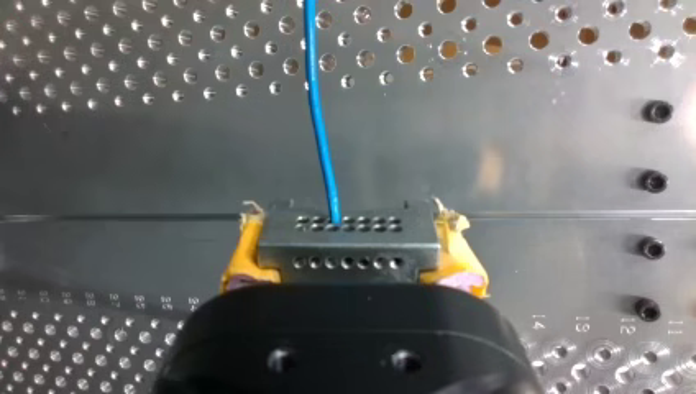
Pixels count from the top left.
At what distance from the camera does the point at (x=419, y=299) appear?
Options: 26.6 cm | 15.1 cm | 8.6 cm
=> 8.6 cm
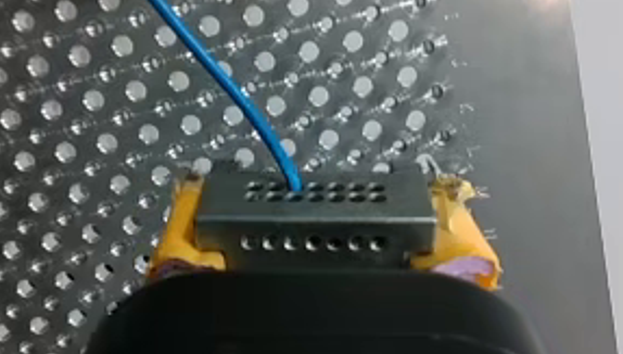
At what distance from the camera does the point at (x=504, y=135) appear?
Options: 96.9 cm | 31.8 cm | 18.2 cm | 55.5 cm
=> 31.8 cm
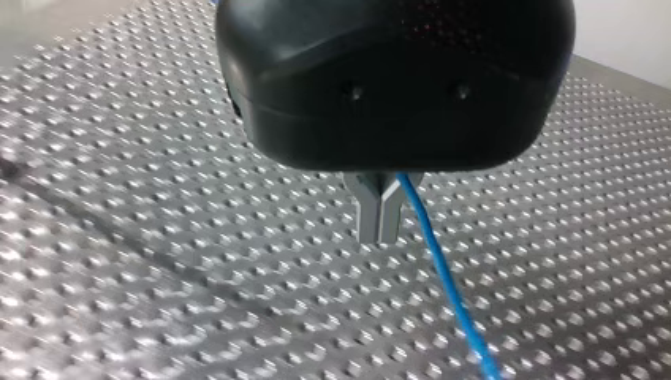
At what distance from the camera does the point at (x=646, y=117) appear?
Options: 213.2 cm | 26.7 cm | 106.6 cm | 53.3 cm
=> 53.3 cm
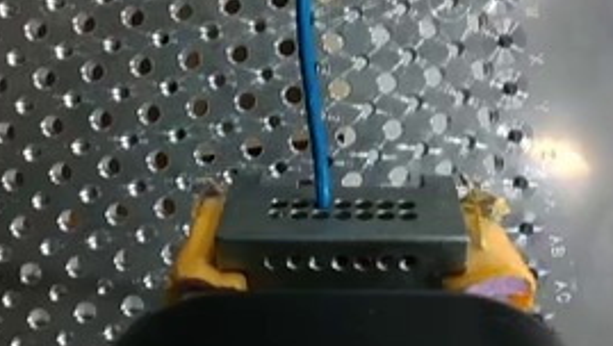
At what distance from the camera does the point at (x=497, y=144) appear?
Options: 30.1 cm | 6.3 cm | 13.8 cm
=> 30.1 cm
